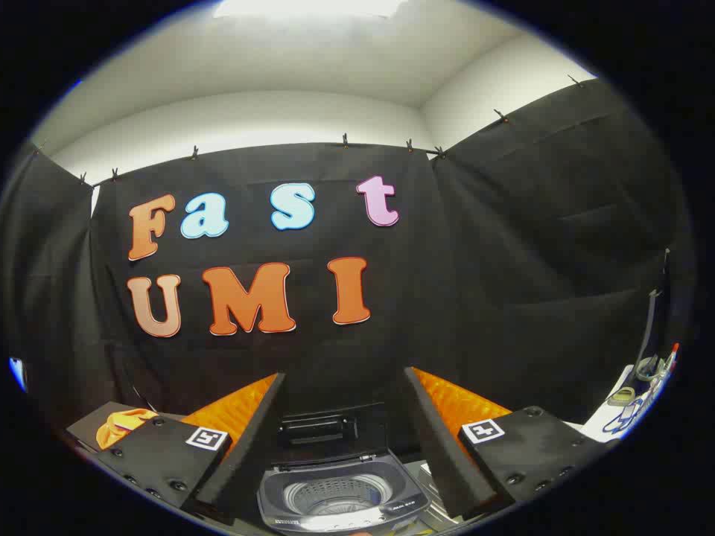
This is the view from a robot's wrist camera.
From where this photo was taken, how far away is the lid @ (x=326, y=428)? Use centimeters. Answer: 50.0 centimeters
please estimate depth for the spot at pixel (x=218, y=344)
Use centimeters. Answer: 84.6 centimeters
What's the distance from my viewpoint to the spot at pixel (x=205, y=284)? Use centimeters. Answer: 86.5 centimeters
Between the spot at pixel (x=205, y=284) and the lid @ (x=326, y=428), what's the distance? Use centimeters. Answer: 79.1 centimeters
